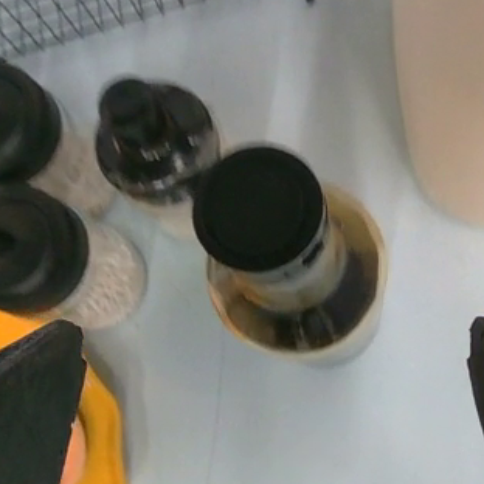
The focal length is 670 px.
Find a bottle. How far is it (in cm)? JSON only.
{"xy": [45, 264], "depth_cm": 30.7}
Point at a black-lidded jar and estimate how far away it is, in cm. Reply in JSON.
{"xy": [159, 140], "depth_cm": 30.0}
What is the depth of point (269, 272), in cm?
15.3
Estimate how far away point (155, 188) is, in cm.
31.2
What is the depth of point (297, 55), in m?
0.430
